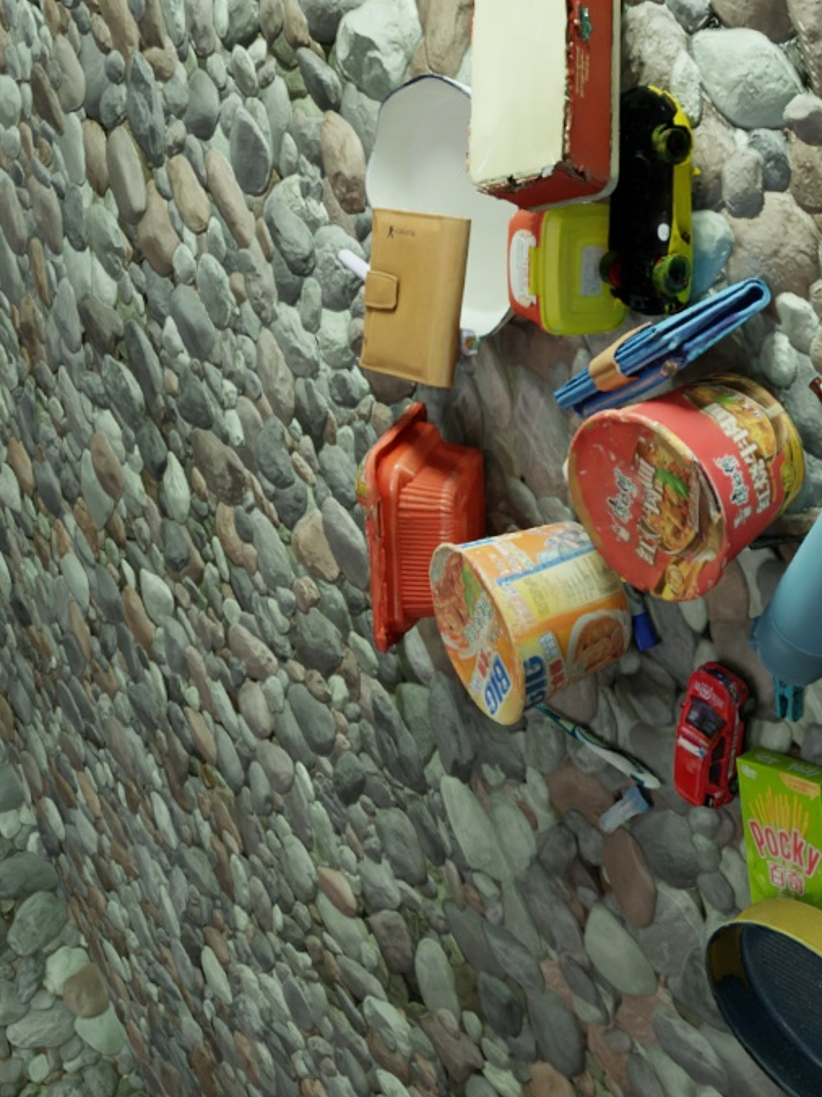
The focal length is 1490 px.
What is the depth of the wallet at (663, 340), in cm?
100.4
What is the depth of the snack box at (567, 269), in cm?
107.8
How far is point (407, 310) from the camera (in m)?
1.153
